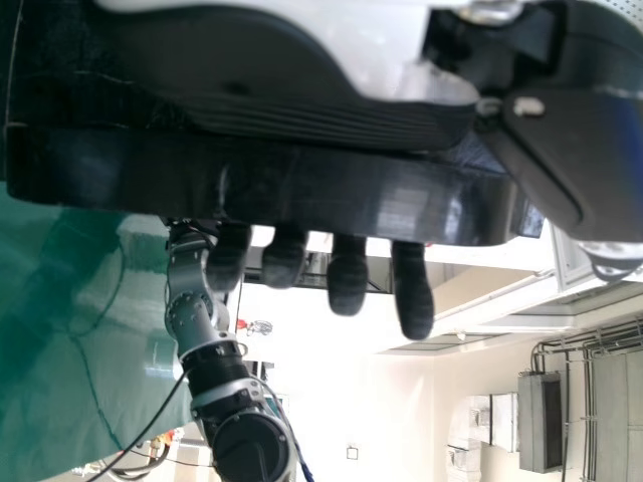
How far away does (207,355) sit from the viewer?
296mm

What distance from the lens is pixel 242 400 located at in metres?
0.281

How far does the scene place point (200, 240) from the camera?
35.4 cm

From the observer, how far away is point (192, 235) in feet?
1.170

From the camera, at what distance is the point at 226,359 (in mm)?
298

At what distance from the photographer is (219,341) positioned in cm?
30.6
